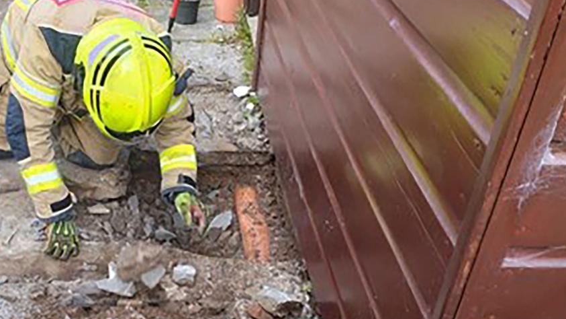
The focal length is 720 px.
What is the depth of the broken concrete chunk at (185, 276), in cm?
306.1
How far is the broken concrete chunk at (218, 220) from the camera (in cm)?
369.1
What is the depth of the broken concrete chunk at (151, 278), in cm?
297.1
